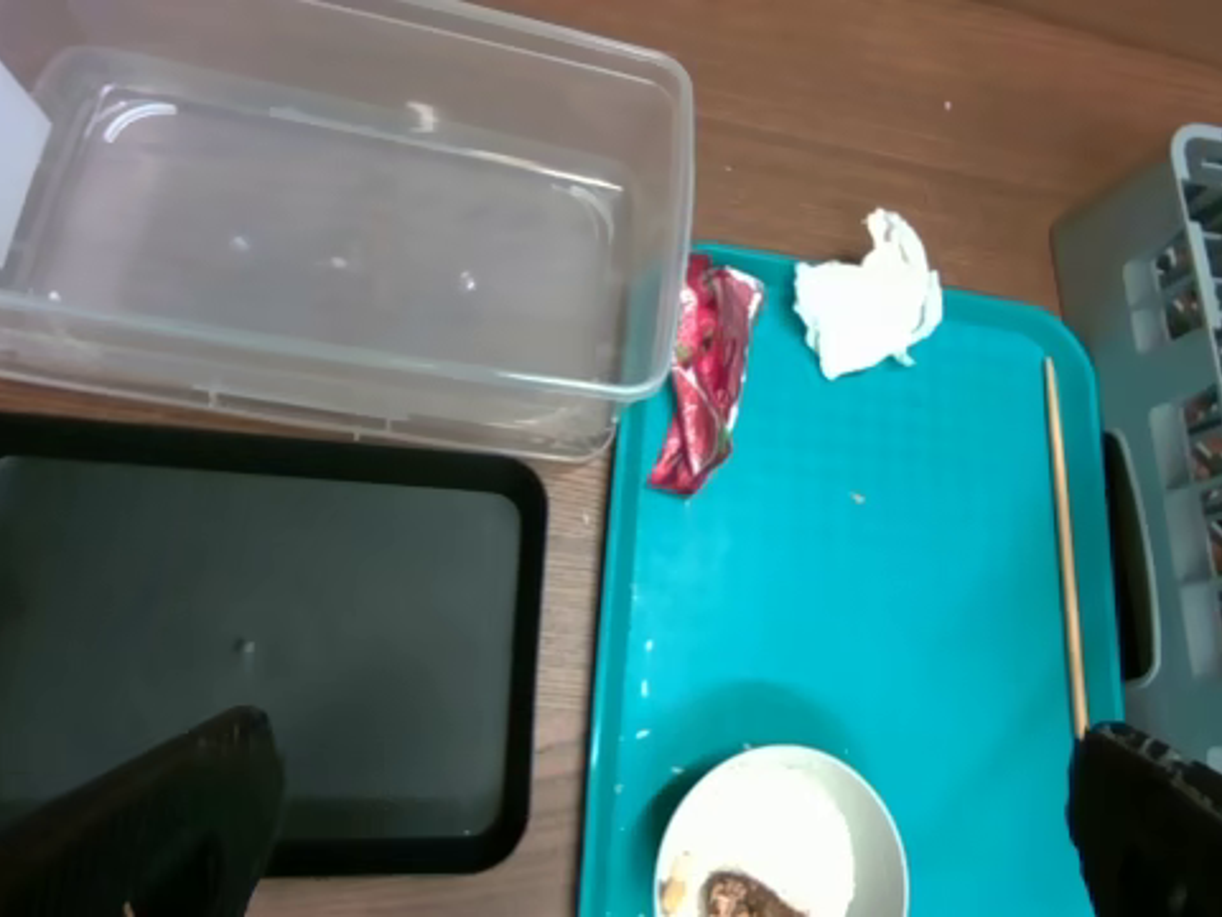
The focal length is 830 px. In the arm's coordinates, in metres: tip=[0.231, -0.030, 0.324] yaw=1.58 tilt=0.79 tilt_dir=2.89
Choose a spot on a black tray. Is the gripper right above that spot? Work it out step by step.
Black tray: at (220, 640)
Going straight down, the gripper lands at: (500, 722)
Offset right in the picture: about -0.131 m
Offset up in the picture: about 0.035 m
Picture right, in the arm's axes = (cos(yaw), sin(yaw)) = (cos(1.58), sin(1.58)) = (-0.009, 1.000)
Picture up, in the arm's axes = (-sin(yaw), cos(yaw)) = (-1.000, -0.009)
Move = offset right * picture right + offset up * picture up = -0.131 * (-0.009, 1.000) + 0.035 * (-1.000, -0.009) = (-0.034, -0.131) m
Target = tip + move = (0.231, -0.030) + (-0.034, -0.131) = (0.197, -0.161) m
Distance to move = sqrt((-0.034)^2 + (-0.131)^2) = 0.135 m
Lined up (within 0.02 m)? 0.135 >= 0.02, so no
